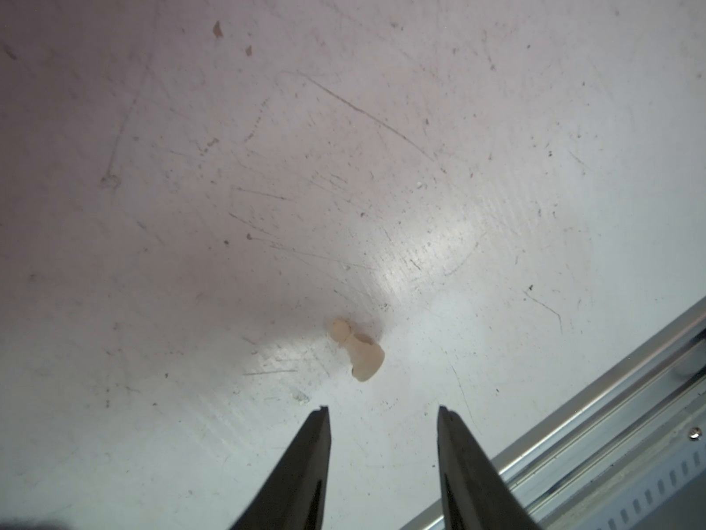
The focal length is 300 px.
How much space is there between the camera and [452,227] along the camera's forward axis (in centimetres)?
12.1

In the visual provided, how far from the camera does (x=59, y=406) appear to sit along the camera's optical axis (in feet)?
0.384

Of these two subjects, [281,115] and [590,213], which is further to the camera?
[590,213]

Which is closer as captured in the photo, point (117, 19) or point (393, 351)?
point (117, 19)

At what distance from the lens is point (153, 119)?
9.7cm

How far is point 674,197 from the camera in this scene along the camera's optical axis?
0.442 ft

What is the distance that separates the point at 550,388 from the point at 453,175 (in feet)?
0.411

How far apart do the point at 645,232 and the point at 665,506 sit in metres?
0.206

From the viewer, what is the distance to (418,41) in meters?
0.101

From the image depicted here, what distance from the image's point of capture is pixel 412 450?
15.0 cm

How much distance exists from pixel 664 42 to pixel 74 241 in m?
0.238

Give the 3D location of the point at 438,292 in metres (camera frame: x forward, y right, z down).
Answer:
(0.128, 0.039, 0.011)

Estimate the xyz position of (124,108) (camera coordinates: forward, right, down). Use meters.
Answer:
(0.096, -0.068, -0.044)

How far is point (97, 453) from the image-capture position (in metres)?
0.124

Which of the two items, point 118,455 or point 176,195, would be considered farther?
point 118,455

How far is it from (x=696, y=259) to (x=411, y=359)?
17.2cm

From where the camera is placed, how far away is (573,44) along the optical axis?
109mm

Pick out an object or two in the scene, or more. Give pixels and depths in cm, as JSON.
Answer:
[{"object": "table", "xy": [552, 137], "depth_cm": 11.7}, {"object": "cream pawn", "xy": [359, 351], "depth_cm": 13.0}]
